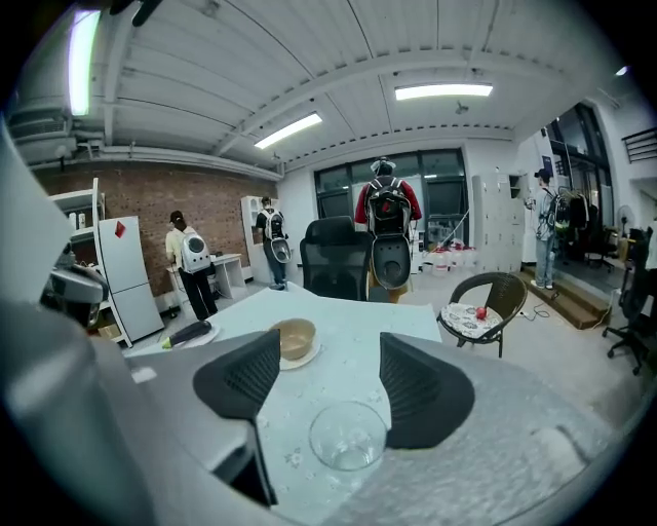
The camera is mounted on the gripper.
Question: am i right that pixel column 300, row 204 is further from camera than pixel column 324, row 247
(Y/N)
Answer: Y.

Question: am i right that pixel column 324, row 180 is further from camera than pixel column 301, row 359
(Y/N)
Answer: Y.

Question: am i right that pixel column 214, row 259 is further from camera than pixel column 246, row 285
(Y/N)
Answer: N.

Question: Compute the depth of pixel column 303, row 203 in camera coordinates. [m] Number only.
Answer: 3.86

